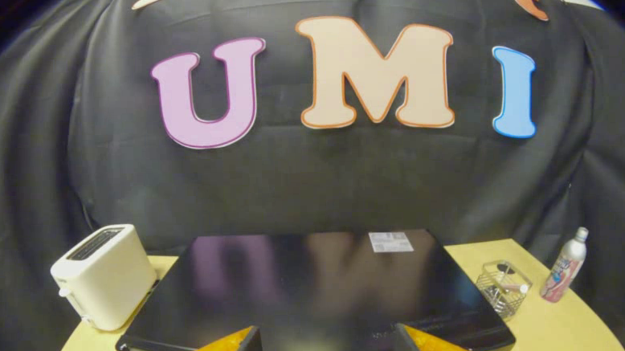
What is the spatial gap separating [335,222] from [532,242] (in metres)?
0.707

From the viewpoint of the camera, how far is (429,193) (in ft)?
2.057

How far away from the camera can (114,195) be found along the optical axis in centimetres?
64.4

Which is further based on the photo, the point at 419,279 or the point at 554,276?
the point at 554,276

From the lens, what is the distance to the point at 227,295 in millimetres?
206

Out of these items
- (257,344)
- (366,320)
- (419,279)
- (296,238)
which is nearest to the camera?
(257,344)

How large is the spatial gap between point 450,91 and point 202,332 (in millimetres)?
697

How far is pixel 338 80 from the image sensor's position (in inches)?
21.83

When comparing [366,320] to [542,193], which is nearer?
[366,320]

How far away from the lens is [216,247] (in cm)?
30.3

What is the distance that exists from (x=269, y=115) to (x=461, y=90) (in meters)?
0.468

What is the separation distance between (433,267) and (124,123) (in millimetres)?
801

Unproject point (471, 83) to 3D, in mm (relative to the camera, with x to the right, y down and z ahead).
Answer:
(388, -295, 547)

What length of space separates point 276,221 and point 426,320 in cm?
53.1

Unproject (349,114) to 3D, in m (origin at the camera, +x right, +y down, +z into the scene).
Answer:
(0.081, -0.161, 0.580)

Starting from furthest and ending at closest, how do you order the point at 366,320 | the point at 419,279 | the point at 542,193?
the point at 542,193 > the point at 419,279 > the point at 366,320

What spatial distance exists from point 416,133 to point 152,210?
74.5 centimetres

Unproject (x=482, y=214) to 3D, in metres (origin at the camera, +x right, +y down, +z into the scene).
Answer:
(0.481, 0.102, 0.630)

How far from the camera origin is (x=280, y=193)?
2.099ft

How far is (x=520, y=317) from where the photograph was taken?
308 millimetres

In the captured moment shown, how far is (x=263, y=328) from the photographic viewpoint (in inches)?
6.43

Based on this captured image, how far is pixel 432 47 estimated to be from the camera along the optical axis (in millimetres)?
523

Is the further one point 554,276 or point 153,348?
point 554,276
